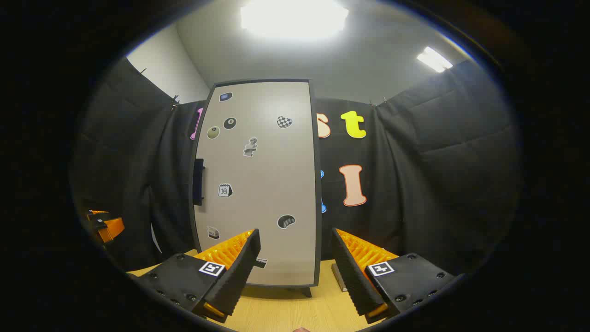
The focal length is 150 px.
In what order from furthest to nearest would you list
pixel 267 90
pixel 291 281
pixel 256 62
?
1. pixel 256 62
2. pixel 267 90
3. pixel 291 281

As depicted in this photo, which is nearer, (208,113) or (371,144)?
(208,113)

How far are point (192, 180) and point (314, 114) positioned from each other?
41.9cm

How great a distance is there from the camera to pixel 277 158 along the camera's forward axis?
1.269 feet

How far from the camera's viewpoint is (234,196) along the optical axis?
0.363 metres

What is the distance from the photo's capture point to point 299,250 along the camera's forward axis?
0.345 m

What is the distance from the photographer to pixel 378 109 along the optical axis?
34.88 inches

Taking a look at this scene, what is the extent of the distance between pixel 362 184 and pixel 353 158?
0.720 feet

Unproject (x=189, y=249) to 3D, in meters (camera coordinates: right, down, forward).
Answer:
(-0.783, 0.666, 0.722)

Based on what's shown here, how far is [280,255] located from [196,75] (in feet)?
9.188

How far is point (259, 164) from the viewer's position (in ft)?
1.253

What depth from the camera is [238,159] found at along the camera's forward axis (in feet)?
1.251

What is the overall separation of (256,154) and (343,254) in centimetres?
34.5

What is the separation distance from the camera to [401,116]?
69.2 centimetres

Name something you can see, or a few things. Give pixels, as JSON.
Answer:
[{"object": "table", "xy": [295, 313]}]

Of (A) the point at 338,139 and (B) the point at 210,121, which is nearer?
(B) the point at 210,121

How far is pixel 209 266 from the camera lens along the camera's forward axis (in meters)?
0.061

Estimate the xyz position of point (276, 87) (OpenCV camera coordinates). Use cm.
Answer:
(-6.7, -32.0, 43.2)
